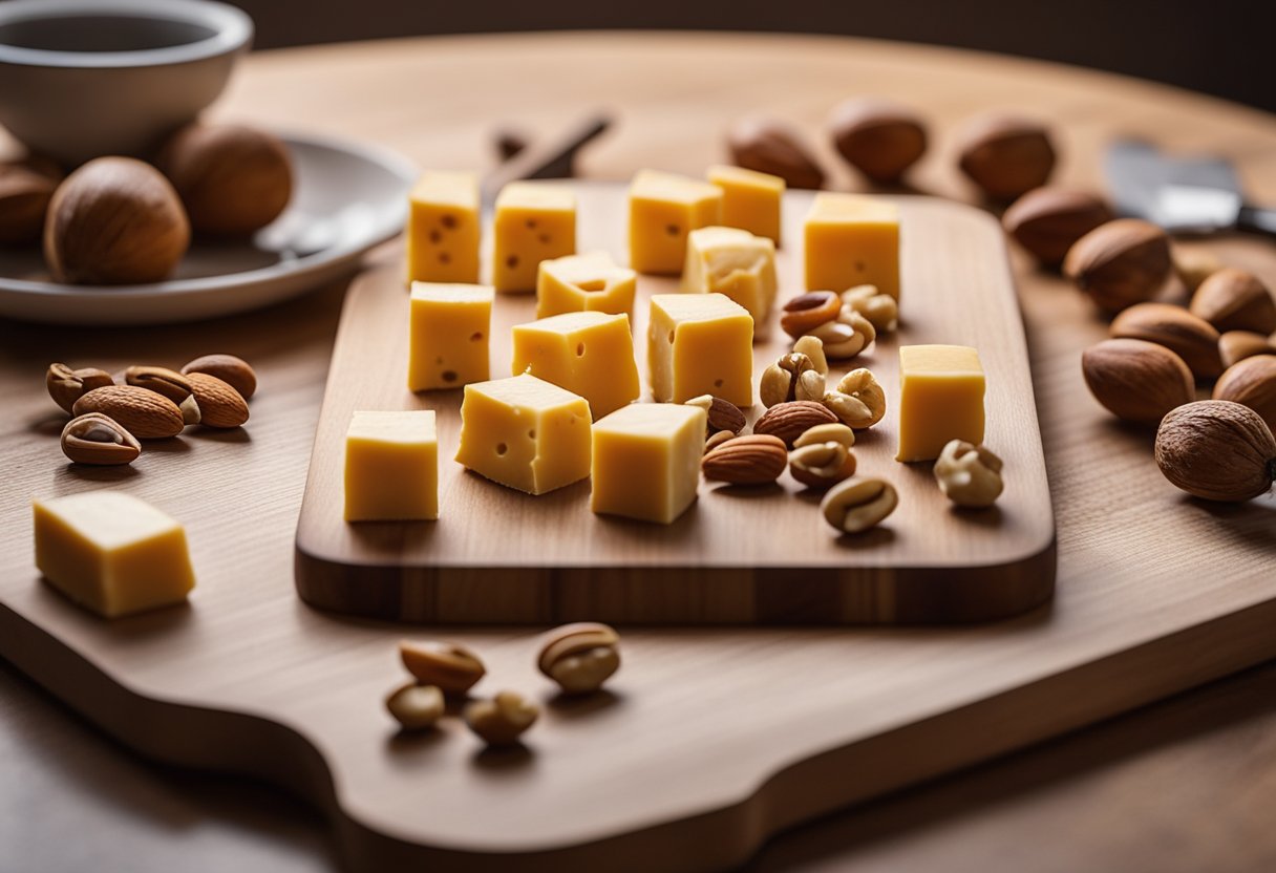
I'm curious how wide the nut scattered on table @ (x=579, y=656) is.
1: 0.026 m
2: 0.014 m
2

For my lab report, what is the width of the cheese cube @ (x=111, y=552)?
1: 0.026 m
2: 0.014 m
1

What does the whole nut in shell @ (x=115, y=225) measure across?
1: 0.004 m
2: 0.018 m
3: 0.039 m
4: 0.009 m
3

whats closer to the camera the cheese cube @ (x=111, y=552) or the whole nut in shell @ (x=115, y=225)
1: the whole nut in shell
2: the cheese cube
2

